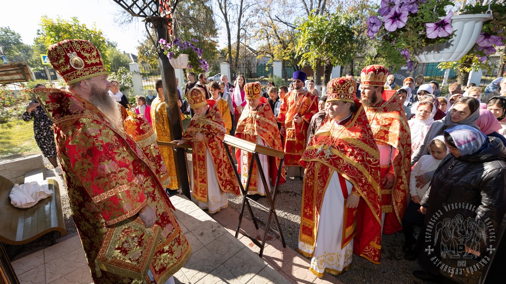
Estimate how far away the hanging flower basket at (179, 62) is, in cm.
380.5
